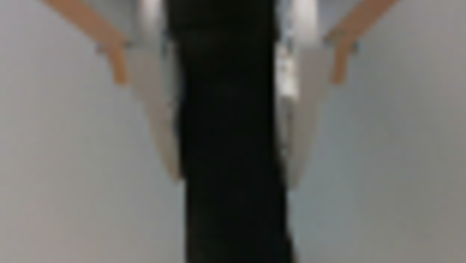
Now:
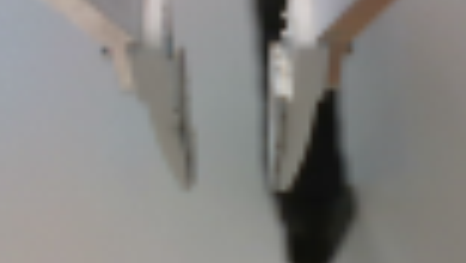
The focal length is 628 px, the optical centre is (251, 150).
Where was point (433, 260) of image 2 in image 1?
out of view
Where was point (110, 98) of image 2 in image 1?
out of view
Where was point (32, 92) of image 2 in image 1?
out of view
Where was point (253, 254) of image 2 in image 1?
out of view
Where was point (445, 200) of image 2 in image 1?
out of view
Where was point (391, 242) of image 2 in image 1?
out of view
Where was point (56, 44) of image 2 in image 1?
out of view
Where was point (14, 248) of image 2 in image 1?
out of view
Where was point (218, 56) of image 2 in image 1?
out of view
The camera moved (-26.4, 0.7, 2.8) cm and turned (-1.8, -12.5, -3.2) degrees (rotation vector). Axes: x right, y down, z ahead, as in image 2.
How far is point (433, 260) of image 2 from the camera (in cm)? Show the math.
In image 1: out of view, so can't triangulate
Estimated depth ≈ 31.9 cm
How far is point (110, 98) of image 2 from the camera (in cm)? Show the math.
In image 1: out of view, so can't triangulate
Estimated depth ≈ 32.9 cm
